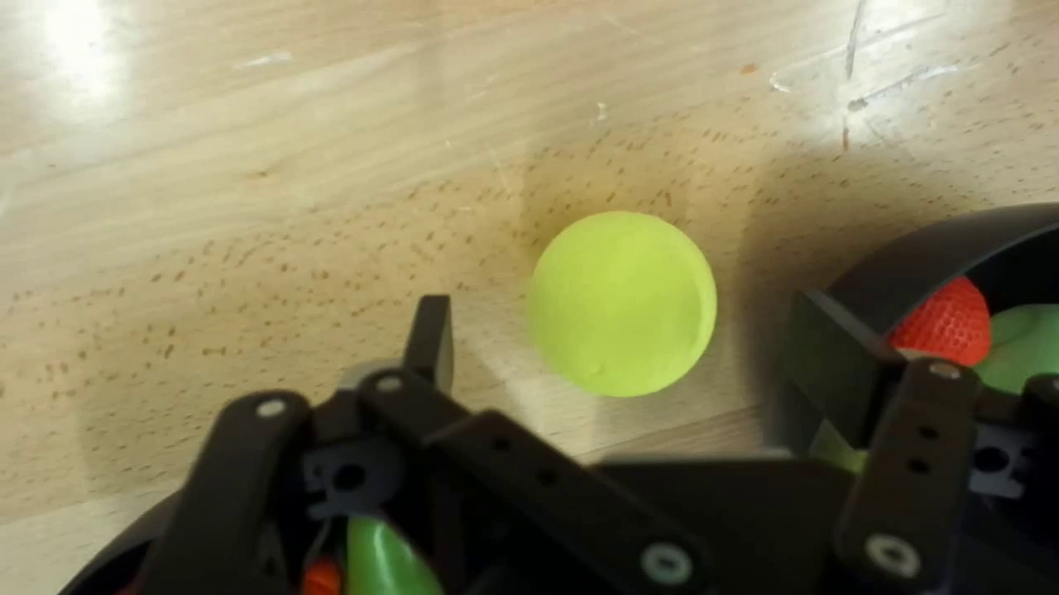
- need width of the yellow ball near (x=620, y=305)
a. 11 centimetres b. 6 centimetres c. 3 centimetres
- b. 6 centimetres
